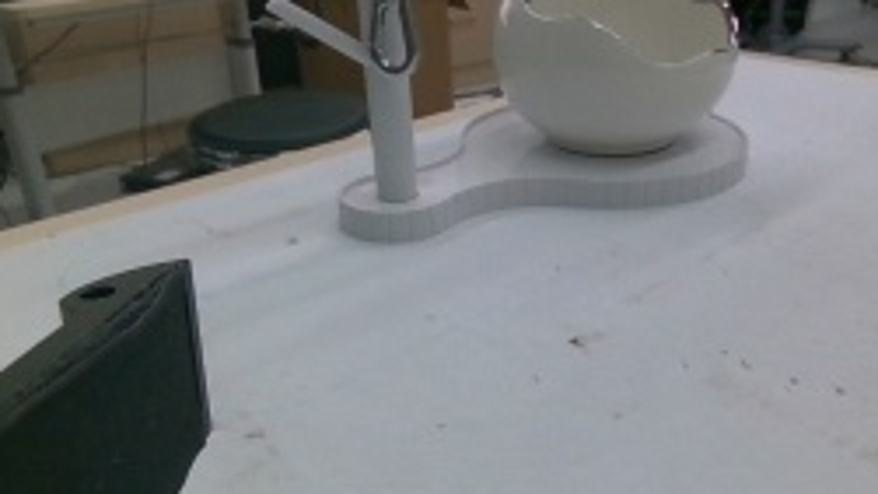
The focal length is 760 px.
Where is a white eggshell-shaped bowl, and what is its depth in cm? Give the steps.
Position in the image: (617, 47)
Edge pixels: (499, 22), (722, 92)
Apparent span = sqrt((722 - 499)^2 + (92 - 22)^2) = 234 px
Physical span ≈ 12.4 cm
Distance = focal length * physical span / apparent span = 760 * 12.4 / 234 = 40.3 cm
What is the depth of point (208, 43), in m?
1.920
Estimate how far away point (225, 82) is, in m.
1.956
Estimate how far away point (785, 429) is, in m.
0.230
